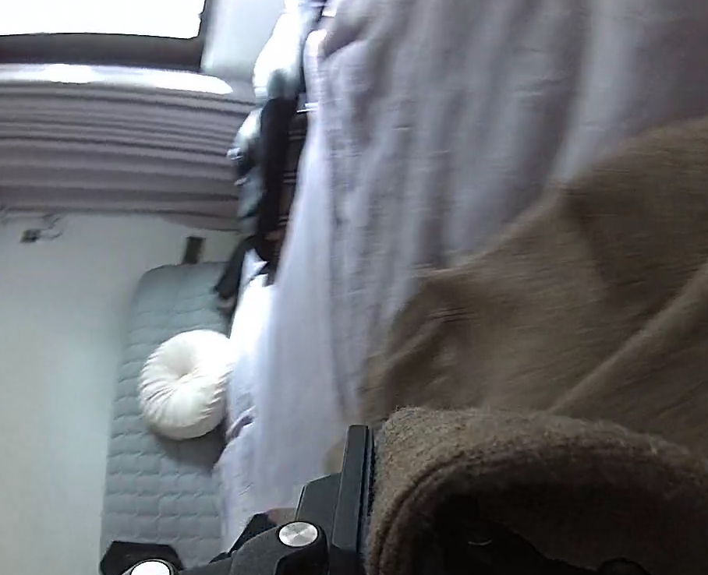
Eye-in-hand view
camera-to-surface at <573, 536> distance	8.7 cm
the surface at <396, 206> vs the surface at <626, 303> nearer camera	the surface at <626, 303>
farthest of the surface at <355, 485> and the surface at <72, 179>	the surface at <72, 179>
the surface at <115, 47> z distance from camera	170.3 cm
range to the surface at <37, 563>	125.9 cm
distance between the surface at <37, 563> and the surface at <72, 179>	169.5 cm
